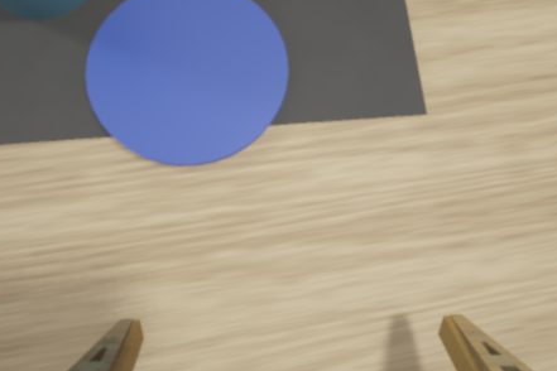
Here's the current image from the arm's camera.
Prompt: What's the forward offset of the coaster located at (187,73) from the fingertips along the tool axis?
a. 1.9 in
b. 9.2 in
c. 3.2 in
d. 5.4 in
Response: c.

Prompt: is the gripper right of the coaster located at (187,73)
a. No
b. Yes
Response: b.

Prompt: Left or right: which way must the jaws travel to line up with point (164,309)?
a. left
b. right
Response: a.

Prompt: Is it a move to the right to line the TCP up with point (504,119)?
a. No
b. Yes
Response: b.

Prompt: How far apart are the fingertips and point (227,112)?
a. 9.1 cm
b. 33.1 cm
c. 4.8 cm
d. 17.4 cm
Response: a.

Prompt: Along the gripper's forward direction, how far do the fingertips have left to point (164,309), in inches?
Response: 0.8 in

